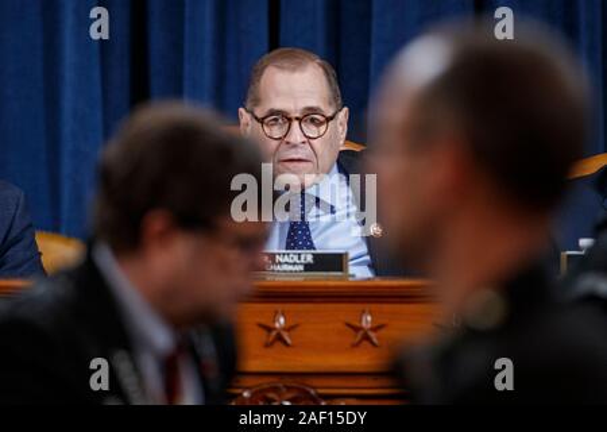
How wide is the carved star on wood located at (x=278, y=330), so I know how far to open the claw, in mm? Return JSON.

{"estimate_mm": 61}

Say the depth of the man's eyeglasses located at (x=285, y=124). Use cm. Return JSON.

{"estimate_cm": 317.4}

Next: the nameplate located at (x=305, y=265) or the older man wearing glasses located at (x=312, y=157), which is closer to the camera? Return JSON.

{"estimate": "nameplate"}

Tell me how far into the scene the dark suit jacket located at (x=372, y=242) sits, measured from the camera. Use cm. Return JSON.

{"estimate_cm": 306.9}

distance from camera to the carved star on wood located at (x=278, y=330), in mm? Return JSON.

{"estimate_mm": 2616}

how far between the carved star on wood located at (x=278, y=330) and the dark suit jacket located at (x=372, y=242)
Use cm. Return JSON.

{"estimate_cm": 49.6}

